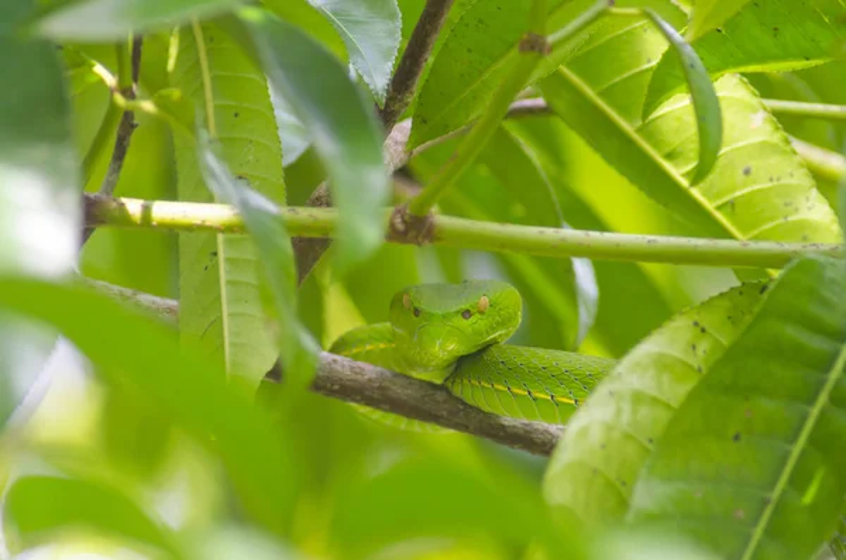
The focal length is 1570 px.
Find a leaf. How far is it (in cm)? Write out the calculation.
Pixel: (250, 160)
Endpoints: (216, 27), (233, 374)
Apparent span = √((233 - 216)² + (374 - 27)²) = 347 px
True span ≈ 6.9 cm
Distance from the camera = focal length · true span / apparent span = 1570 · 6.9 / 347 = 31.2 cm
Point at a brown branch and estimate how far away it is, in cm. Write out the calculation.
Pixel: (385, 388)
Endpoints: (81, 278), (550, 447)
Apparent span = √((550 - 81)² + (447 - 278)²) = 499 px
True span ≈ 11.0 cm
Distance from the camera = focal length · true span / apparent span = 1570 · 11.0 / 499 = 34.6 cm
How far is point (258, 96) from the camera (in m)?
0.315
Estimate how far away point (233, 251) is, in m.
0.309
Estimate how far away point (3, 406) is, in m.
0.213
